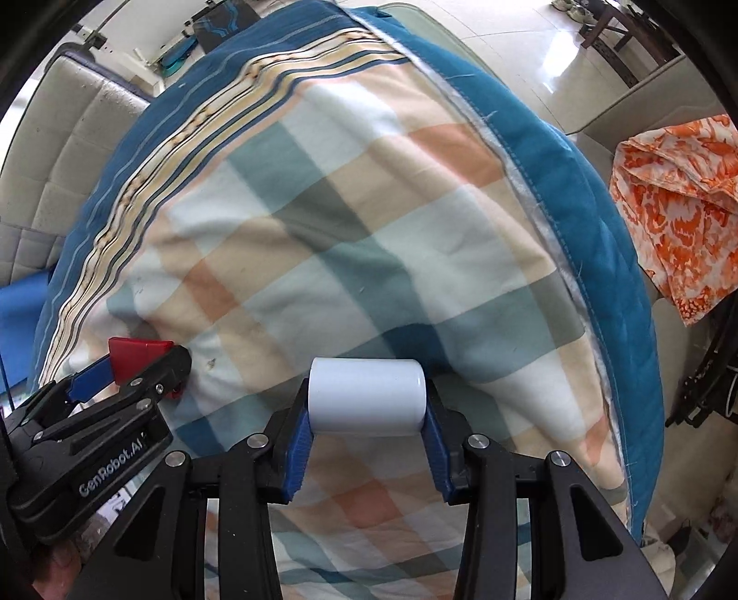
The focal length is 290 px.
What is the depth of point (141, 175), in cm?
11.1
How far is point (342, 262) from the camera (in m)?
0.110
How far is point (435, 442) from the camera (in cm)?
8.2
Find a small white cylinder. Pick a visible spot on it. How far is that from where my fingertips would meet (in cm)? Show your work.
Where the fingertips would meet: at (368, 392), depth ≈ 12.9 cm
Small white cylinder: at (357, 396), depth ≈ 9.8 cm
Ahead = object depth - fingertip depth = 9.8 - 12.9 = -3.1 cm
Right of the fingertips ≈ -0.4 cm
Down from the fingertips ≈ -0.7 cm
Total distance = sqrt(ahead^2 + right^2 + down^2) = sqrt((-3.1)^2 + (-0.4)^2 + (-0.7)^2) = 3.2 cm
